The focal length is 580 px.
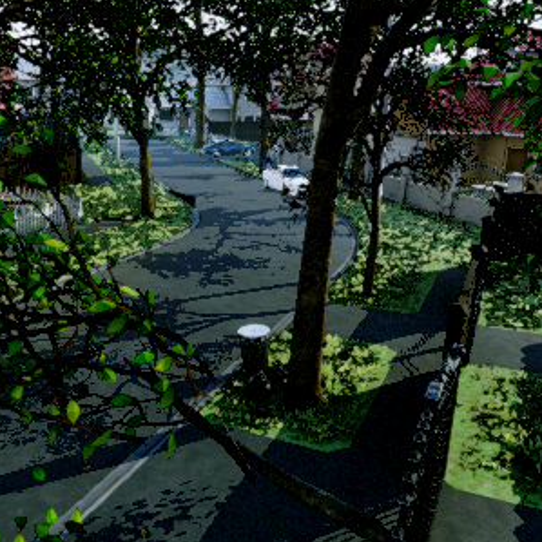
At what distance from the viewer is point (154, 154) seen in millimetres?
50636

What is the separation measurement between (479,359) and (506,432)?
2.91 m

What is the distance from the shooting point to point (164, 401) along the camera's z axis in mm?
1648

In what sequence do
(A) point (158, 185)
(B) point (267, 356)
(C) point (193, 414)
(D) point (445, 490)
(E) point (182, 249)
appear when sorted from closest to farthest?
(C) point (193, 414)
(D) point (445, 490)
(B) point (267, 356)
(E) point (182, 249)
(A) point (158, 185)

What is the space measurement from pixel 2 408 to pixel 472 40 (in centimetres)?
1049

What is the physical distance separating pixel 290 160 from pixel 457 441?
35872 millimetres

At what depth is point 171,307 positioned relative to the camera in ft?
50.4

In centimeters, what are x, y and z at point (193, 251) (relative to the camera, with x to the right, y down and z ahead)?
(-291, -74, 2082)

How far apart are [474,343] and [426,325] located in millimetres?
1289

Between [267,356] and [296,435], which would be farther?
[267,356]

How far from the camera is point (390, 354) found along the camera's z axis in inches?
513

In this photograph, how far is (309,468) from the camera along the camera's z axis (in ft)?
29.4

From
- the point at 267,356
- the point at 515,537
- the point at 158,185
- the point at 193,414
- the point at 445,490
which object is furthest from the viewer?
the point at 158,185

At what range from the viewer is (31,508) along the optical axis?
25.8ft

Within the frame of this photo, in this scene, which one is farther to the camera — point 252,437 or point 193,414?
point 252,437

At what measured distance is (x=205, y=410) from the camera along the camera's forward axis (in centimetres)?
1058

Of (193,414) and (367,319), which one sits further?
(367,319)

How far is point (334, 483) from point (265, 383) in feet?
8.88

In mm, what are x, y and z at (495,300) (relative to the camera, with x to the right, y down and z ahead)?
(6164, 784, 16697)

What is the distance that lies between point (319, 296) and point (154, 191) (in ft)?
79.9

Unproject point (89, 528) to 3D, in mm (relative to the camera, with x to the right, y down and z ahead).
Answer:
(-2422, 3390, 7583)

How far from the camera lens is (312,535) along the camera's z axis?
7.60 meters

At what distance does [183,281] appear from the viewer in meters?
17.4
